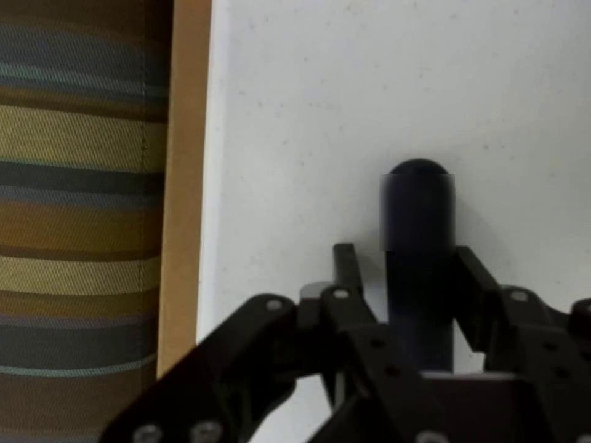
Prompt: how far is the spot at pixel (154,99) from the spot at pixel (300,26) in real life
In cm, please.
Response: 9.2 cm.

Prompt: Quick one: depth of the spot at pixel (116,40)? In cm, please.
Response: 20.7 cm.

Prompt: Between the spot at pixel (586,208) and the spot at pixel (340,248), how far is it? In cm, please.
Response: 9.4 cm.

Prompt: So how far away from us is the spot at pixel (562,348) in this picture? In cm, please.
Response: 9.2 cm.

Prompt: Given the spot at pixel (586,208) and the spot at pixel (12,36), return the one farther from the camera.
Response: The spot at pixel (12,36).

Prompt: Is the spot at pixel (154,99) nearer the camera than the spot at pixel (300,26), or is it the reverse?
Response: The spot at pixel (300,26).

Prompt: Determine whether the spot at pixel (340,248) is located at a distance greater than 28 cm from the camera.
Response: Nope.

